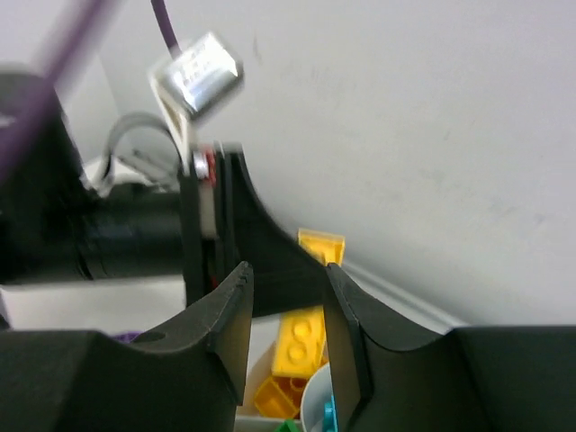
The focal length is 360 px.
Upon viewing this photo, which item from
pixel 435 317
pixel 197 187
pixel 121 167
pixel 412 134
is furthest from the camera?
pixel 121 167

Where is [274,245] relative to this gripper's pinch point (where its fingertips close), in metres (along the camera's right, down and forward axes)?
(-0.009, -0.008, 0.057)

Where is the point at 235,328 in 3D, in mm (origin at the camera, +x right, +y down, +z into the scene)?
(-16, 32, 102)

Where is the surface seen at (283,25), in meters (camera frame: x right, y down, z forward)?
(-0.009, -0.190, 0.347)

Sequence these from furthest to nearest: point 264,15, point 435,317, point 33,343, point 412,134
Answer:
1. point 435,317
2. point 264,15
3. point 412,134
4. point 33,343

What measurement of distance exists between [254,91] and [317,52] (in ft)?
0.349

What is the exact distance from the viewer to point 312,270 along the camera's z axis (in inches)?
8.36

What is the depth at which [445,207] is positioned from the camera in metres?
0.343

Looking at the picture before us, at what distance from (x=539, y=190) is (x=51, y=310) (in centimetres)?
48.4

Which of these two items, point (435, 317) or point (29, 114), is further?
point (435, 317)

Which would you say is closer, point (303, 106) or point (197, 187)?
point (197, 187)

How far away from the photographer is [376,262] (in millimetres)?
440

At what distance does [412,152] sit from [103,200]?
0.863ft

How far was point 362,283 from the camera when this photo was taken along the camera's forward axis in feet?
1.380

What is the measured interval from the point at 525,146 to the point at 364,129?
0.461ft

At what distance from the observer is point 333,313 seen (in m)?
0.118

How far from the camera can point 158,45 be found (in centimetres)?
48.6

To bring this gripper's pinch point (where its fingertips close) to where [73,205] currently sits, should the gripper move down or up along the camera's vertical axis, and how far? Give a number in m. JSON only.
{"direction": "up", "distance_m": 0.030}

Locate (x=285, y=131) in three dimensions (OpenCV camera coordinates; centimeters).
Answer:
(-0.8, -10.3, 42.3)

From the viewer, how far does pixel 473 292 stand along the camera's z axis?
1.230 ft

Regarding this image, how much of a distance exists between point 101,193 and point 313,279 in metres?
0.133

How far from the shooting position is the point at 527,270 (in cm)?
32.3

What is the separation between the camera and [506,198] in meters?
0.301

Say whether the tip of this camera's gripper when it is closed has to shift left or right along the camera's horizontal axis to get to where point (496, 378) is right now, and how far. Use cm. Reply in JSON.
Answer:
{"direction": "right", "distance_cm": 2.1}

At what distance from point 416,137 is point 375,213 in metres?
0.108

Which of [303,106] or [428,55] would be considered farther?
[303,106]

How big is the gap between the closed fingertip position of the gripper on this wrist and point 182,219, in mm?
71
